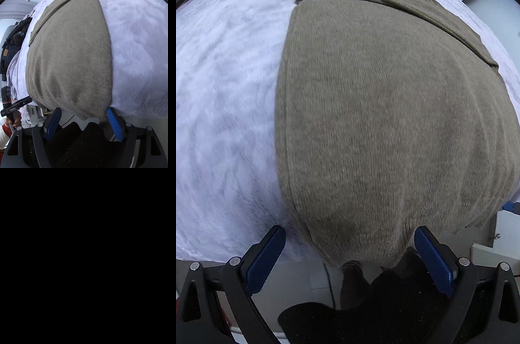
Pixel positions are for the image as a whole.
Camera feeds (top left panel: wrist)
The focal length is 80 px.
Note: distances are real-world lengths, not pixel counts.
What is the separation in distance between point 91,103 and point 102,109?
17 mm

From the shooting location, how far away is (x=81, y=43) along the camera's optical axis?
0.292ft

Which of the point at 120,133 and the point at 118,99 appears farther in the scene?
the point at 118,99

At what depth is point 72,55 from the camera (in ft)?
0.322

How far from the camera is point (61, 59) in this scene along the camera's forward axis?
0.373 ft

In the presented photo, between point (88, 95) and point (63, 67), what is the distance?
0.053 meters

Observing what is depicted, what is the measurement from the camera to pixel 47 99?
0.566ft

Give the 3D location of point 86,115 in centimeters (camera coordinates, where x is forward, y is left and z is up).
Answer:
(12.8, -0.4, -5.4)

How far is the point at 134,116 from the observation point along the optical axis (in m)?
0.083

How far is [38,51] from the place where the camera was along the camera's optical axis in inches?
7.33

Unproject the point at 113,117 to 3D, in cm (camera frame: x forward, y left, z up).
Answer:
(8.1, -3.4, -3.8)

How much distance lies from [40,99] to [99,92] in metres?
0.181

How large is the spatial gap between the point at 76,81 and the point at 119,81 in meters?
0.054

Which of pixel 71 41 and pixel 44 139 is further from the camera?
pixel 71 41

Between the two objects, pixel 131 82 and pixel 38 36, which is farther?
pixel 38 36

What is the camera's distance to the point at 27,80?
0.260 m

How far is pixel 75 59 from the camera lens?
96 mm
